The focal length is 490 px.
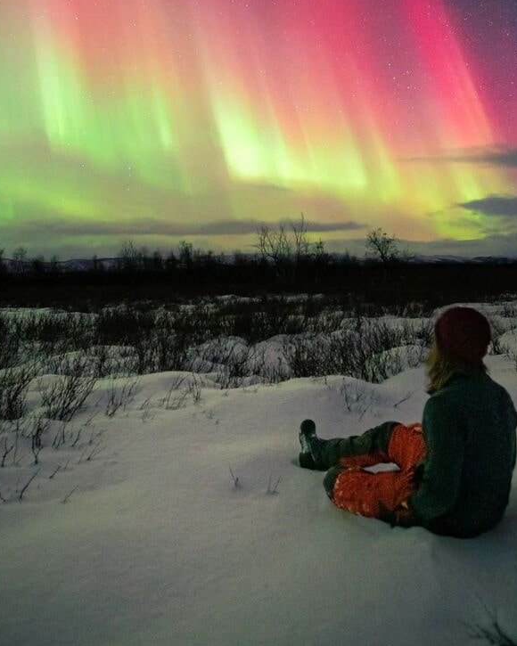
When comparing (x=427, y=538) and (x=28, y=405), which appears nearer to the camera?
(x=427, y=538)

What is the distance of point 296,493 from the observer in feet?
9.92

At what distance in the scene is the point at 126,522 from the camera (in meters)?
2.73

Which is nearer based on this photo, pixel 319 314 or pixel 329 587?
pixel 329 587

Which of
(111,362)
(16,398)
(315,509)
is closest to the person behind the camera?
(315,509)

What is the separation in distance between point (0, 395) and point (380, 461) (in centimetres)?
398

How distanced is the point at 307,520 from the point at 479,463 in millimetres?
927

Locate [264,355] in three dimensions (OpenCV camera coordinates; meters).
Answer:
(0.08, 0.50, 8.76)

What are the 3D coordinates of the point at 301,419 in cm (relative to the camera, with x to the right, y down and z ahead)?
(37, 81, 459)

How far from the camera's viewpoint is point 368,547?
2.37m

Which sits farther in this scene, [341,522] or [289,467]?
[289,467]

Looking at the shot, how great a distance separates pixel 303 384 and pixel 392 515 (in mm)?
3157

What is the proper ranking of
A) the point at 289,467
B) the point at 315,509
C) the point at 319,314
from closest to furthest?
1. the point at 315,509
2. the point at 289,467
3. the point at 319,314

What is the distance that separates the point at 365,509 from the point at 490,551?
0.54 meters

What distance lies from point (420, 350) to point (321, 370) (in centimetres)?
176

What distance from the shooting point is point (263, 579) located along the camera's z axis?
2.24 m

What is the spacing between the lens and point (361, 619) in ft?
6.45

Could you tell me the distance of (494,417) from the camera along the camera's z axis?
2190mm

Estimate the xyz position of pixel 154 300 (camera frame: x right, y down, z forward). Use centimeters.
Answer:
(-530, -124, 2471)

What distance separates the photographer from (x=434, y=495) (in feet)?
7.43

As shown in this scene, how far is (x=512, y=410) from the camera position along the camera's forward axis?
2376 millimetres

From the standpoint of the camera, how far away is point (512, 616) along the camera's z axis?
194 centimetres

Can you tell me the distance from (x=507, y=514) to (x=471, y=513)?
410mm
